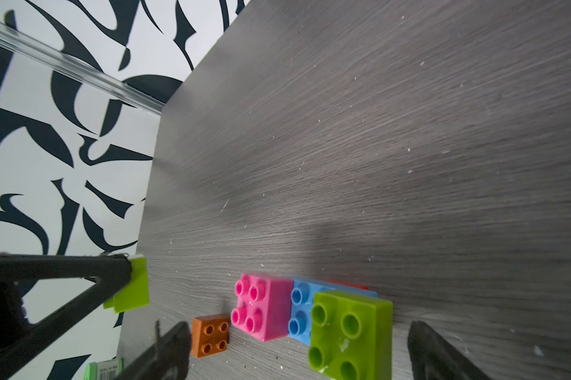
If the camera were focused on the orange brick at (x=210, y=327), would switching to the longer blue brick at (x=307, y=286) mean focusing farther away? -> No.
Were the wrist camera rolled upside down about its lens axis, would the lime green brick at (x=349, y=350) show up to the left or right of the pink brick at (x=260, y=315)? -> Left.
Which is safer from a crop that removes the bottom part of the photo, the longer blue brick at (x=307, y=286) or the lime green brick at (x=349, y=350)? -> The longer blue brick.
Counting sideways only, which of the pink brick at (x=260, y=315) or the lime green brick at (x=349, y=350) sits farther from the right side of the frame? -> The pink brick.
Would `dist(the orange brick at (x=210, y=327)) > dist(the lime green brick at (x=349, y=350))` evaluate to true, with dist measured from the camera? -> Yes.
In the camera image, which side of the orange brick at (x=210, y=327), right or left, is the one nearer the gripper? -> Right.
